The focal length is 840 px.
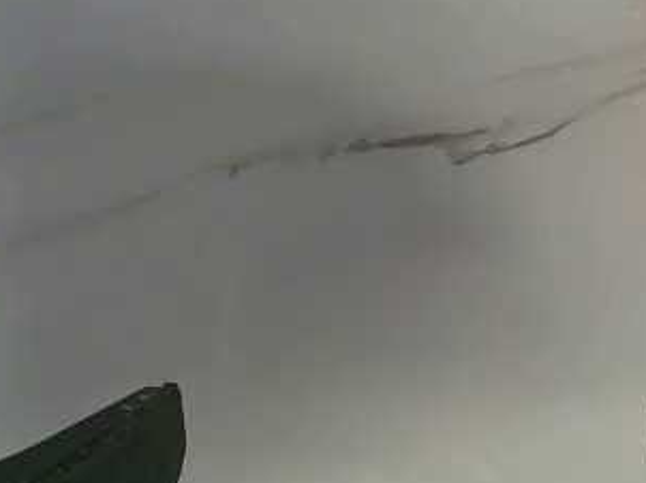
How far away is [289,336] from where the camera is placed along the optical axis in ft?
0.576

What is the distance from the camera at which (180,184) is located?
171 millimetres

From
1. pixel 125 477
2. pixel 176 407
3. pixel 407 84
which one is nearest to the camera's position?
pixel 125 477

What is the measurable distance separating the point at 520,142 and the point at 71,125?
0.312 feet

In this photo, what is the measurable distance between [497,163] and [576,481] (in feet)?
0.256

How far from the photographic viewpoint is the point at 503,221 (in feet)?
0.616

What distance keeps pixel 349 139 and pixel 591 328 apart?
2.87 inches

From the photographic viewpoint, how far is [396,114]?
0.182m

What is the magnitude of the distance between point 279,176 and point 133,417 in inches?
2.47

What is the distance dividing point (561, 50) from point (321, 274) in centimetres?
7.7

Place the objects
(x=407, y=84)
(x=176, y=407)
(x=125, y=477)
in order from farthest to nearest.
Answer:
(x=407, y=84) → (x=176, y=407) → (x=125, y=477)

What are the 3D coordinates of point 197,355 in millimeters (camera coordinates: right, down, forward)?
(-25, 23, 171)

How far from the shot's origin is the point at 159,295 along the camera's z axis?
0.556 ft

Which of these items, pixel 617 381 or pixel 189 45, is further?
pixel 617 381

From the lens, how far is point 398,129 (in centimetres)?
18.2

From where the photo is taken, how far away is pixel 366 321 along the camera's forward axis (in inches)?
7.07

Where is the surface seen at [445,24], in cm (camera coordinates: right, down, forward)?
(2.7, -4.7, 18.5)

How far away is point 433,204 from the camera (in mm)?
184

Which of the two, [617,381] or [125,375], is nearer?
[125,375]

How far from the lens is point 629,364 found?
0.196 metres

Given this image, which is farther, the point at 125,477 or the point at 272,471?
the point at 272,471

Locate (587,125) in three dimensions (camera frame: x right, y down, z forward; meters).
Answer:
(0.062, -0.027, 0.193)

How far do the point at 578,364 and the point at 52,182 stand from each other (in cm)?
12.1
